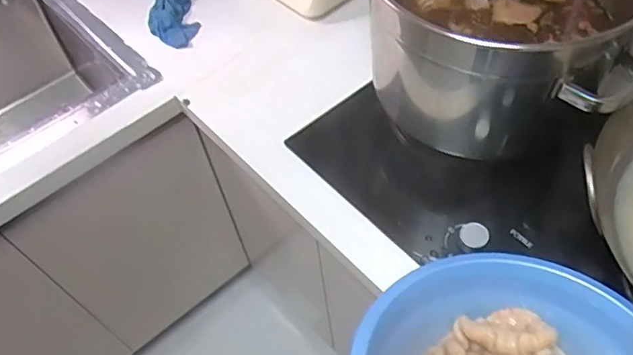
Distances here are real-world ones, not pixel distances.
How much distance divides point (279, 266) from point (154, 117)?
81.9 cm

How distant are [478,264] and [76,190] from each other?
0.751 m

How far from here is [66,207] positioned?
101.6 cm

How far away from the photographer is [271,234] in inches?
65.06

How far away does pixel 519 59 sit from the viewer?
2.227 ft

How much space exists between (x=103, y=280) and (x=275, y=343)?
2.204ft

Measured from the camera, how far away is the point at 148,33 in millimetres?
1080

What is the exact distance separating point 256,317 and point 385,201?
3.025ft

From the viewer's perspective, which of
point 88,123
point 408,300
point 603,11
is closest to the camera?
point 408,300

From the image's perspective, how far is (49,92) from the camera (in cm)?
140.6

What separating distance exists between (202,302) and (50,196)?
0.744 metres

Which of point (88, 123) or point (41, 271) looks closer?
point (88, 123)

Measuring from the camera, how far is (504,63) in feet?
2.266

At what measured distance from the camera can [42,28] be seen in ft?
4.181

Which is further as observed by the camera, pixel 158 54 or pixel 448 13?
pixel 158 54

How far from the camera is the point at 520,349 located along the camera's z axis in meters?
0.553

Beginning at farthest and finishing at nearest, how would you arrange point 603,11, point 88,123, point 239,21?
1. point 239,21
2. point 88,123
3. point 603,11

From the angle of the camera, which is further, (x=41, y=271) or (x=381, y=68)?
(x=41, y=271)

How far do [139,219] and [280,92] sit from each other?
44.1cm

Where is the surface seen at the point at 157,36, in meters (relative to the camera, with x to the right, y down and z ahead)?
(-0.303, -0.268, 1.065)

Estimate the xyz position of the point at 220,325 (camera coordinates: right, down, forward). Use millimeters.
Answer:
(-300, 464, 1661)

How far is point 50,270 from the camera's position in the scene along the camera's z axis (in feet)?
3.678

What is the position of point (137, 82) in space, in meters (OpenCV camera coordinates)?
(-0.327, -0.172, 1.015)
